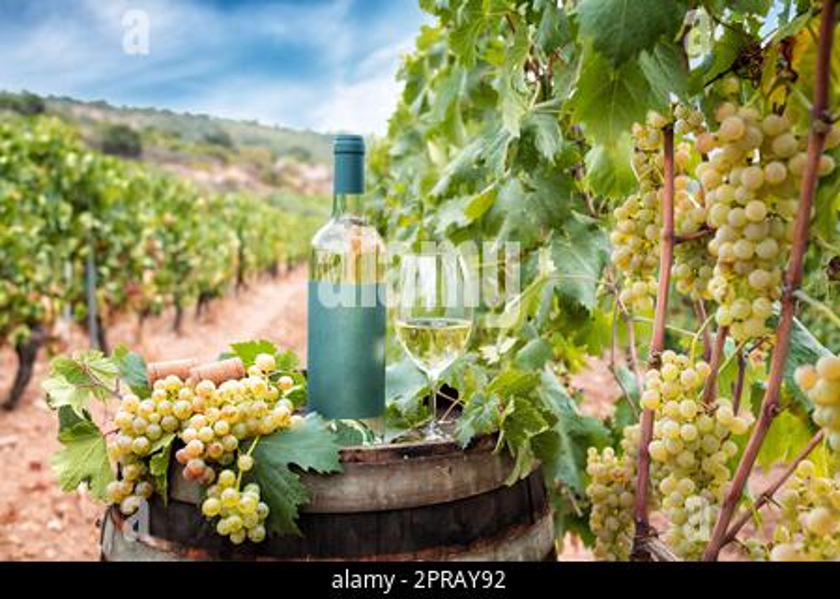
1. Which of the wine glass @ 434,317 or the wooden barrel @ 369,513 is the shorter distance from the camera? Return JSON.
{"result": "wooden barrel"}
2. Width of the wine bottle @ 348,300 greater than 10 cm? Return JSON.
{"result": false}
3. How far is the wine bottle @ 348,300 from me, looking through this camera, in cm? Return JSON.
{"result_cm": 125.1}
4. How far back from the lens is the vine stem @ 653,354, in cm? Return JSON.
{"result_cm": 112.4}
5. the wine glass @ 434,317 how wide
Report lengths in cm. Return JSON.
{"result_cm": 8.1}
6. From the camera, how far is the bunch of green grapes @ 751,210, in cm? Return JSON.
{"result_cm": 97.2}
